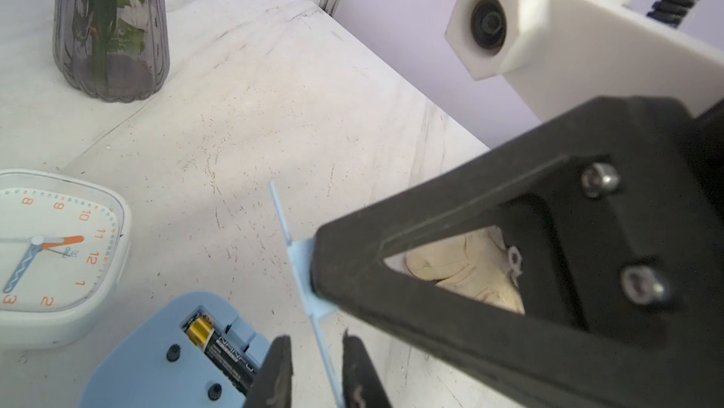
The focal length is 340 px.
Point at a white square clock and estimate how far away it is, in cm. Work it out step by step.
Location: (16, 253)
Edges: (5, 346), (23, 169)
Apparent size = √((23 − 5)² + (346 − 169)²) = 178 px
Real size ≈ 9.6 cm
Distance = focal length × real size ÷ apparent size = 340 × 9.6 ÷ 178 = 18.3 cm
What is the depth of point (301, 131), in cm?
42.7
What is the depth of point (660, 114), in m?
0.075
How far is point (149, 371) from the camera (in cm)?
17.4
